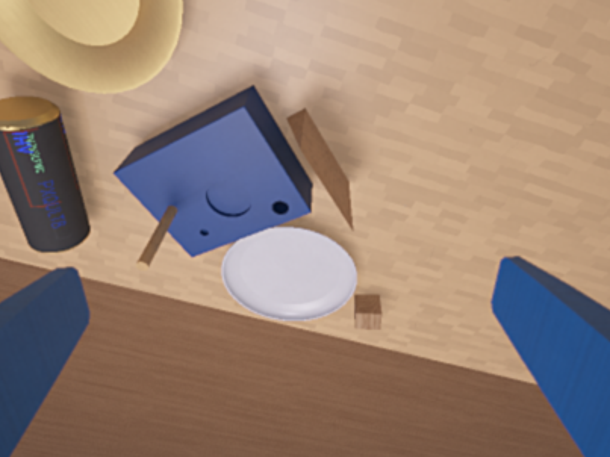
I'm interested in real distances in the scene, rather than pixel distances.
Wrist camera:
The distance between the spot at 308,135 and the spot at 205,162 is 0.081m.
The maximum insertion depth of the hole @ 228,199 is 0.005m.
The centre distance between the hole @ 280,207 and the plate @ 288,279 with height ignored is 0.119m.
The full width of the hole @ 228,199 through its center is 0.037m.
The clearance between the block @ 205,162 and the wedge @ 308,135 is 0.009m.
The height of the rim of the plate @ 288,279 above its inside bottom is 0.010m.
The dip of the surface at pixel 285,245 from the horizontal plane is 0°.
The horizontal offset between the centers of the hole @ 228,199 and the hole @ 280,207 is 0.042m.
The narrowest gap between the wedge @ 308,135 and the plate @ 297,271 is 0.046m.
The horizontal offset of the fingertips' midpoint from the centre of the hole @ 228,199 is 0.127m.
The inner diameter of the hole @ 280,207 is 0.015m.
